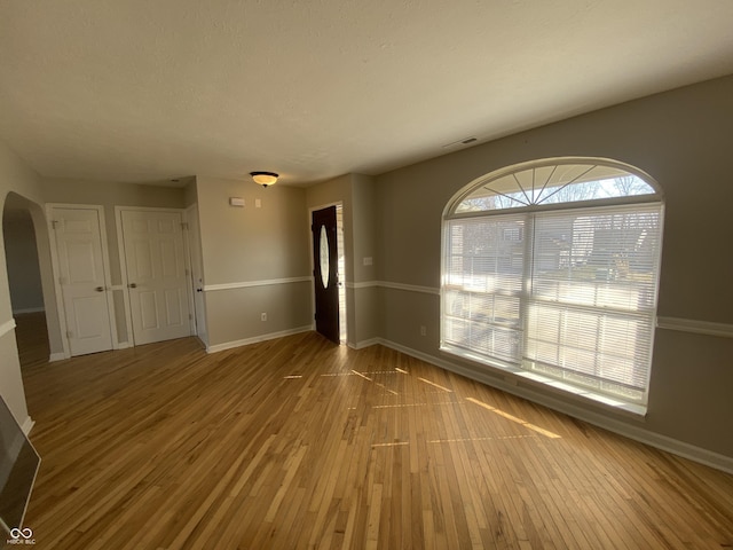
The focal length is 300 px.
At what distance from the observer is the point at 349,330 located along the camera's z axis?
173 inches

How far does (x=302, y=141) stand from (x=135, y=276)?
365 centimetres

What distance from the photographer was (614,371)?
2.38 m

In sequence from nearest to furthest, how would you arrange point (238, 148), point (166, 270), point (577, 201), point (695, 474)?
1. point (695, 474)
2. point (577, 201)
3. point (238, 148)
4. point (166, 270)

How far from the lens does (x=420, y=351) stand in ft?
12.9

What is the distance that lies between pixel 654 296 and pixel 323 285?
3921mm

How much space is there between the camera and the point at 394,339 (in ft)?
14.1

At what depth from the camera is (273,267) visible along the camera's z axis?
4828 millimetres

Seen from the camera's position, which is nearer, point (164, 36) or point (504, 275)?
point (164, 36)

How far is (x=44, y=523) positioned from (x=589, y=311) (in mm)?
3839

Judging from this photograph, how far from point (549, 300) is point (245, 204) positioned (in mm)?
4070

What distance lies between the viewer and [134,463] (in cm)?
210

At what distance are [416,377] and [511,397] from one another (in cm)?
97

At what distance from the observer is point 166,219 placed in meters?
4.73

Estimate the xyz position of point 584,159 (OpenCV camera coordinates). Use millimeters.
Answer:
(1764, -931, 2426)

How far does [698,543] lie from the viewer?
4.84 feet

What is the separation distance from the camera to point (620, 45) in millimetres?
1536

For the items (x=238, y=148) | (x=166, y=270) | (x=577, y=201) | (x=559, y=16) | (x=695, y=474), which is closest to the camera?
(x=559, y=16)

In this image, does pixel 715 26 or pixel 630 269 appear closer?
pixel 715 26

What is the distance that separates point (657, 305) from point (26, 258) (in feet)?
36.9

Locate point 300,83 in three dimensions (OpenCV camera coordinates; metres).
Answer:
(-0.40, -1.16, 1.81)

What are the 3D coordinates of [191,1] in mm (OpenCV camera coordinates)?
(-696, -1088, 1195)

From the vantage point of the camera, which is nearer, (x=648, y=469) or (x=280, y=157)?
(x=648, y=469)
